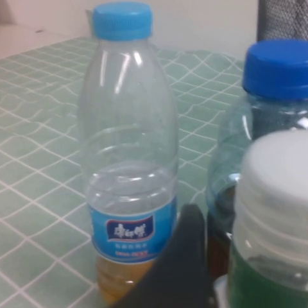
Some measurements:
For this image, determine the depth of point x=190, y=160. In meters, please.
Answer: 0.481 m.
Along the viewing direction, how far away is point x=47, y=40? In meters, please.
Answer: 0.934 m.
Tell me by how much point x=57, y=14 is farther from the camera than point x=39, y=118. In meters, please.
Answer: 0.371 m.
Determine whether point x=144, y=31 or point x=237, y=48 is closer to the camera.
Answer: Point x=144, y=31.
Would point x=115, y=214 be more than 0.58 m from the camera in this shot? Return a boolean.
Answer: False
